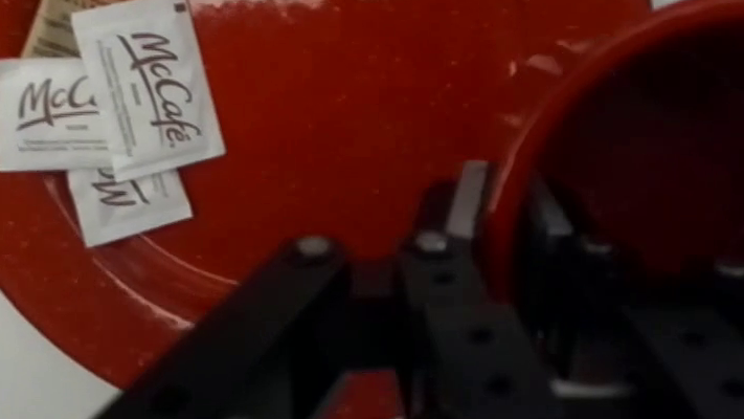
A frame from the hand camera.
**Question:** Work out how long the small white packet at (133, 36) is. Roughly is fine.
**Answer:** 66 mm.

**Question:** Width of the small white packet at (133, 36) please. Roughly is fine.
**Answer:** 41 mm.

